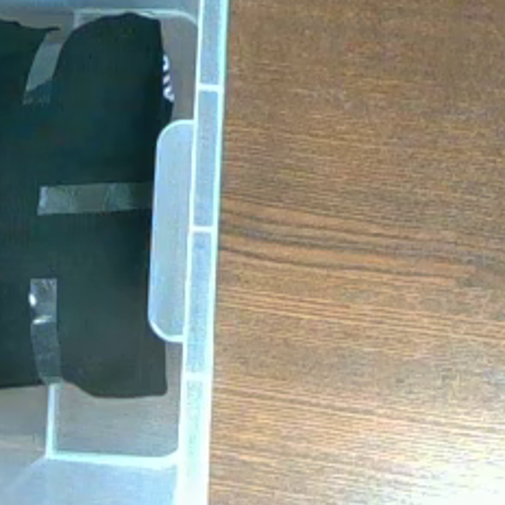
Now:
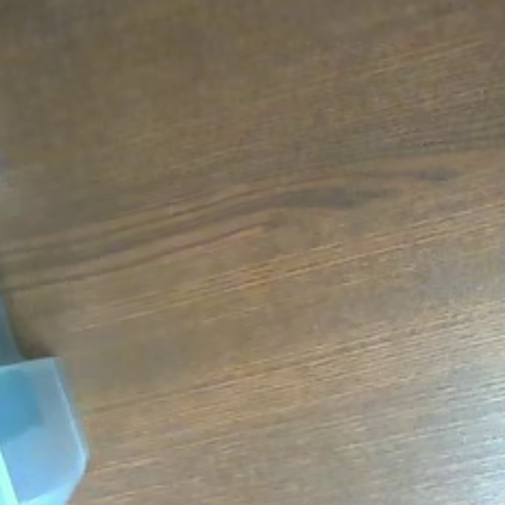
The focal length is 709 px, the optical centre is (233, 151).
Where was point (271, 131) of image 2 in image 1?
[498, 192]
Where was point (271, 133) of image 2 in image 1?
[498, 194]
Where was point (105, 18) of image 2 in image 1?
[377, 14]
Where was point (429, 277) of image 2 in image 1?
out of view
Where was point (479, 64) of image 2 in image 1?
out of view
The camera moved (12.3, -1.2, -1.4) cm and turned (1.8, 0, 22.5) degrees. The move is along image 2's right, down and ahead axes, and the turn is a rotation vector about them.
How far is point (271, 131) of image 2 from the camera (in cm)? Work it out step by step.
Match in image 1: (498, 192)
Lens distortion: small
Corrected for the turn = (498, 192) rotated by (-1.8, 0, -22.5) degrees = (498, 109)
Parallax in x = 498 - 271 = 227 px
Pixels from centre = 498 - 233 = 265 px
Depth = (focal length × move right - pixels from centre × move ahead) / parallax = (709 × 12.3 - 265 × (-1.4)) / 227 = (8720.7 - (-371)) / 227 = 9091.7 / 227 = 40.1 cm
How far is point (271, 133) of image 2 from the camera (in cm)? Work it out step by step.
Match in image 1: (498, 194)
Lens distortion: small
Corrected for the turn = (498, 194) rotated by (-1.8, 0, -22.5) degrees = (499, 111)
Parallax in x = 499 - 271 = 228 px
Pixels from centre = 499 - 233 = 266 px
Depth = (focal length × move right - pixels from centre × move ahead) / parallax = (709 × 12.3 - 266 × (-1.4)) / 228 = (8720.7 - (-372.4)) / 228 = 9093.1 / 228 = 39.9 cm
